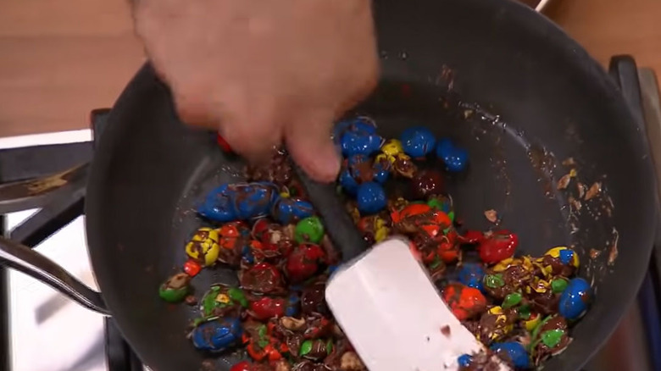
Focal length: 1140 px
Operator: please estimate depth for the spatula handle @ column 334, row 217
Measure in cm. No need to be exact. Use a full sentence.
Robot: From the look of it, the spatula handle @ column 334, row 217 is 44 centimeters from the camera.
Operator: Report the depth value at the red candy @ column 463, row 301. Measure in cm. No need to be exact. Use a full sentence.
Robot: The distance from the camera to the red candy @ column 463, row 301 comes out to 44 centimeters.
Operator: So how far away from us is the yellow candy @ column 204, row 246 in this picture, in cm? No need to be exact. Use a full sentence.
Robot: The distance between the lens and the yellow candy @ column 204, row 246 is 45 centimeters.
Operator: What's the as-the-crow-flies distance from the spatula handle @ column 334, row 217 to the yellow candy @ column 204, row 246, in cm? No need to be exact. Use a full sentence.
Robot: The actual distance between the spatula handle @ column 334, row 217 and the yellow candy @ column 204, row 246 is close to 5 centimeters.
Operator: how far is the point at column 382, row 261 from the red candy @ column 463, row 301 in real life
Measure in cm. No need to be exact. Reply in plain English.
Robot: Straight-line distance, the red candy @ column 463, row 301 to the point at column 382, row 261: 4 centimeters.
Operator: 30 centimeters — is the point at column 549, row 275 closer than that to the camera? Yes or no?
Robot: No
Operator: Estimate the true distance between the point at column 478, row 85 and the point at column 624, row 152. Measure in cm. No need to be exact. Use a full sentence.
Robot: The real-world distance between the point at column 478, row 85 and the point at column 624, row 152 is approximately 8 centimeters.
